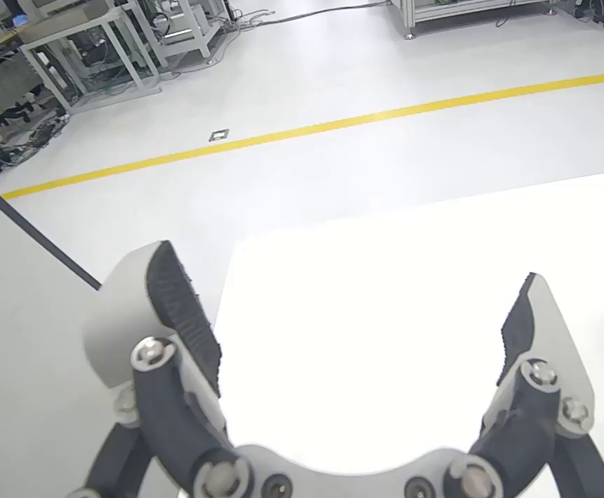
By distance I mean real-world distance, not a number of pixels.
dist pixel (244,101) to pixel (87,27)? Answer: Roughly 1.59 m.
Tell me by how much pixel (434,154) is farther from the camera than pixel (602,265). Answer: Approximately 1.24 m.
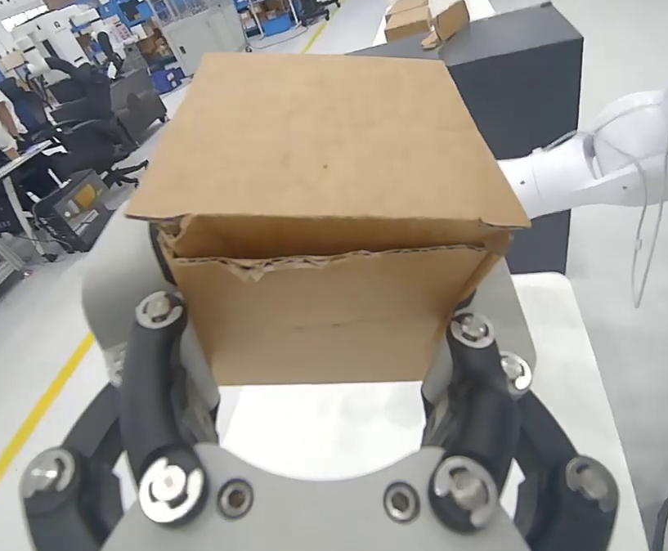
dist pixel (239,49) to pixel (28,311)? Answer: Roughly 5.11 m.
